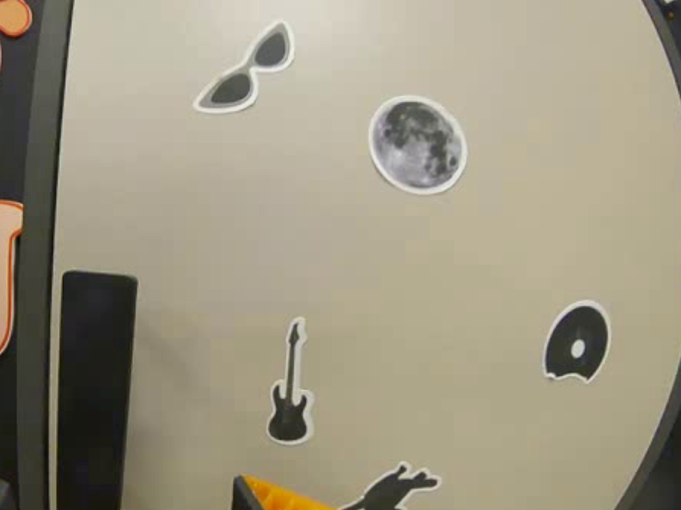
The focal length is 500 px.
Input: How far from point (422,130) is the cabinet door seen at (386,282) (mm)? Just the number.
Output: 83
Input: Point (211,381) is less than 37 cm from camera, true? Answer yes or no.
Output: Yes.
